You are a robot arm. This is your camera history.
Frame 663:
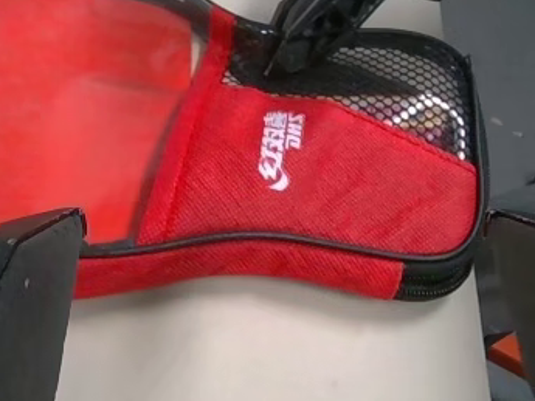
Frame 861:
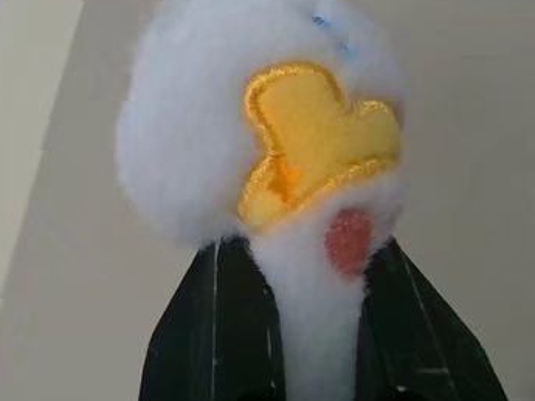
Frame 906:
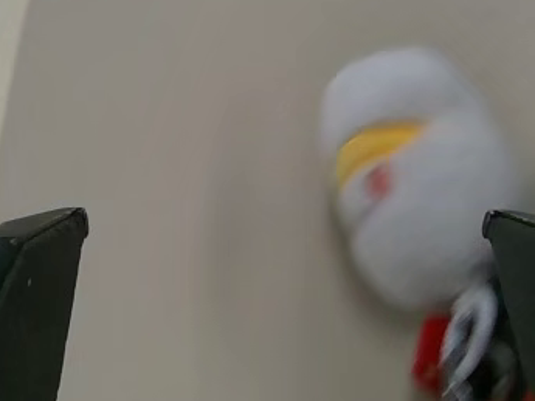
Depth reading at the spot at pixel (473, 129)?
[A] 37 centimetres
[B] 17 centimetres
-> [B]
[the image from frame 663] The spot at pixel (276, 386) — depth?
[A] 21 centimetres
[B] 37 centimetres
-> [A]
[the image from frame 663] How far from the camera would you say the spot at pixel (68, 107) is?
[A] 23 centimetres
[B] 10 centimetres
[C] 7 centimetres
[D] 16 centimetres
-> [A]
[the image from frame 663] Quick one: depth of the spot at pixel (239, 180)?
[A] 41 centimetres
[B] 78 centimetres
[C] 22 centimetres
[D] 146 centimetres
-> [C]
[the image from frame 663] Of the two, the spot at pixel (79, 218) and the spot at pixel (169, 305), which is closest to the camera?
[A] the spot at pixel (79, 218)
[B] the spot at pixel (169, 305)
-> [A]
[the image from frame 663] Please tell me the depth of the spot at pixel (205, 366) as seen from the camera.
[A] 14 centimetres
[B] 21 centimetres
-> [B]
